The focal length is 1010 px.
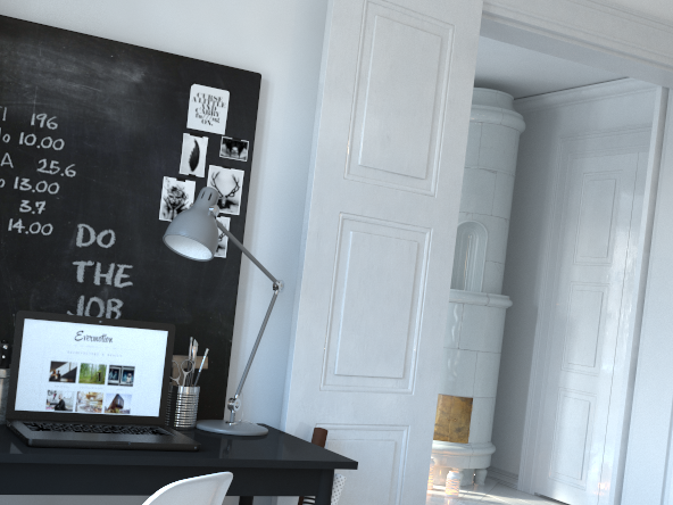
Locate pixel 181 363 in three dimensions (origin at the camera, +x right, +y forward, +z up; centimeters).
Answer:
(-48, 309, -34)

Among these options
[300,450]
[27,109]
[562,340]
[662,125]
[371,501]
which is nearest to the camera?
[300,450]

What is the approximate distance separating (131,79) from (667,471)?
2823 mm

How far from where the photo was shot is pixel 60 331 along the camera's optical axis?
276 cm

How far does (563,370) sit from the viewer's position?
6.76 meters

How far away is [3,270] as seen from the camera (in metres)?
3.00

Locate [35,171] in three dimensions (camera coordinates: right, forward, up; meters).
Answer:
(-0.90, 3.04, 0.24)

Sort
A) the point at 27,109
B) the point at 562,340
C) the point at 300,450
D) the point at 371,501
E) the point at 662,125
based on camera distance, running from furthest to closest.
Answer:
the point at 562,340 > the point at 662,125 > the point at 371,501 > the point at 27,109 > the point at 300,450

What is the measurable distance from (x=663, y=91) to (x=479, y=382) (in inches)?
108

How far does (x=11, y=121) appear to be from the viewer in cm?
301

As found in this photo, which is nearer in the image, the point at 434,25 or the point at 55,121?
the point at 55,121

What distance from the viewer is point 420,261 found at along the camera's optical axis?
3635 mm

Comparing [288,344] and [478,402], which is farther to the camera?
[478,402]

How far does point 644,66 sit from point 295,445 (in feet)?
7.82

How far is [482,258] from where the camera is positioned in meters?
6.90

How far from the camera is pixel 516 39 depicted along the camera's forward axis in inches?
161

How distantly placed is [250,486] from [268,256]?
3.31 ft

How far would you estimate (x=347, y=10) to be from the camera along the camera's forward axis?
340 centimetres

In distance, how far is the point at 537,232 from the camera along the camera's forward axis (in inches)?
286

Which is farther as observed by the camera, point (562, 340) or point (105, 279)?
point (562, 340)

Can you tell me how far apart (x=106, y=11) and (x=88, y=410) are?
1251 mm

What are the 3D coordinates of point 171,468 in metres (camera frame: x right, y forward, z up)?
(-0.42, 2.55, -0.55)

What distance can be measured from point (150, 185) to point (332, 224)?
0.61 meters
